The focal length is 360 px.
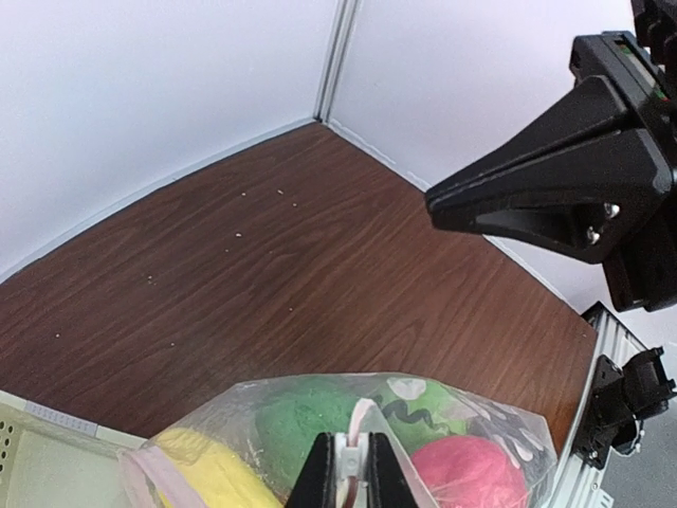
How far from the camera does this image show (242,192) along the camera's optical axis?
0.534m

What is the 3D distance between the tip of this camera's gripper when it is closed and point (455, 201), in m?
0.085

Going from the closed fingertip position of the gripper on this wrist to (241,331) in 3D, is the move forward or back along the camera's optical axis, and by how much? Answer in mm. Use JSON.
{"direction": "forward", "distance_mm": 302}

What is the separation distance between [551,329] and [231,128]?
65.2 cm

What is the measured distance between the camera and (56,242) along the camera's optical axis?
396mm

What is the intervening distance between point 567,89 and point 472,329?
401 mm

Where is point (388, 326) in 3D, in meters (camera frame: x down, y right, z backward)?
(0.079, 0.053, -0.447)

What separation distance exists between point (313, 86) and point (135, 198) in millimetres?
426

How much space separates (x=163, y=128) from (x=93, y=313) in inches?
11.49

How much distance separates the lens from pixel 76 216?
42.4 cm

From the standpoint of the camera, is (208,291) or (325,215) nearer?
(208,291)

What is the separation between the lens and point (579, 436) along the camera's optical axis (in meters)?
0.384

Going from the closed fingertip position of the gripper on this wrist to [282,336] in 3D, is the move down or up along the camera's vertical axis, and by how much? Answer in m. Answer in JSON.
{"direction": "down", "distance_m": 0.030}

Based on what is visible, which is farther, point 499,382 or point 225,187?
point 225,187

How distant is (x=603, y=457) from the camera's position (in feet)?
1.204

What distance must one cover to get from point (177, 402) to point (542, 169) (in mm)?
374

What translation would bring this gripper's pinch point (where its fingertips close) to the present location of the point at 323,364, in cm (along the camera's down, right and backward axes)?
(6.1, -2.9, -30.2)

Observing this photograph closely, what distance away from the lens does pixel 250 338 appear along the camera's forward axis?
393mm

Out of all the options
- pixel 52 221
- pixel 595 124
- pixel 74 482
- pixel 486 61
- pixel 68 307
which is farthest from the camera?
pixel 486 61

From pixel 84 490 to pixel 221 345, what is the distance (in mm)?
228

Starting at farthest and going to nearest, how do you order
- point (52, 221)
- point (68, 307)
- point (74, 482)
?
point (52, 221) > point (68, 307) > point (74, 482)

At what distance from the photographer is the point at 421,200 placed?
2.052ft

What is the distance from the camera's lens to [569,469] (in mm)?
362

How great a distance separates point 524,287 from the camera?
553 millimetres

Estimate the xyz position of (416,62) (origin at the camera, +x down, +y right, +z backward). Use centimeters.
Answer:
(-36.7, 12.5, -57.0)

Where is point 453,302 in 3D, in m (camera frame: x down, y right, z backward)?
(0.054, 0.153, -0.498)

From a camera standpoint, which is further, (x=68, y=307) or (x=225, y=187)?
(x=225, y=187)
